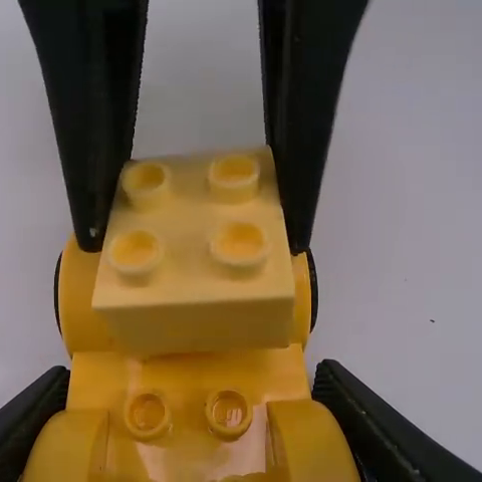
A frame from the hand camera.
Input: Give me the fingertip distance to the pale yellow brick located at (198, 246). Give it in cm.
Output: 4.4
